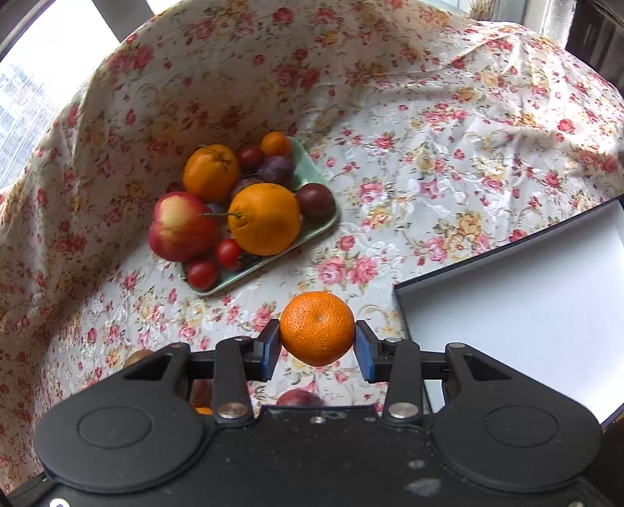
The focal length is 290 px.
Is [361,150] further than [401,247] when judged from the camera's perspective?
Yes

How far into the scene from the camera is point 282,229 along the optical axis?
0.835ft

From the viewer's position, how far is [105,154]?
0.816 feet

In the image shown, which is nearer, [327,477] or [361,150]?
[327,477]

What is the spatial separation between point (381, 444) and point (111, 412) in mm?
58

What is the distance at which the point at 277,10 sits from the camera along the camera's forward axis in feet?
0.77

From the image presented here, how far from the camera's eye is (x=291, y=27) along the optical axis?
9.98 inches

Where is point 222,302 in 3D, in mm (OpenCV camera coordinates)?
(-102, 48, 290)

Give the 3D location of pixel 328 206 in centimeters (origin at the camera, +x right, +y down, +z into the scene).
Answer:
(0.9, -4.8, 27.9)

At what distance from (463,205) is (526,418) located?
264 mm

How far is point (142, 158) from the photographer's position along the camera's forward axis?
275mm

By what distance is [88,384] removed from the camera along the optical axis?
284 millimetres

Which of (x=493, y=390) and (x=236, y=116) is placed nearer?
(x=493, y=390)

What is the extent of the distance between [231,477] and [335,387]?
0.22 meters

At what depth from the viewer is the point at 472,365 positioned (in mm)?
77

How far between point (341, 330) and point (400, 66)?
0.39m

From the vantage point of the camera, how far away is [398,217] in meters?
0.28
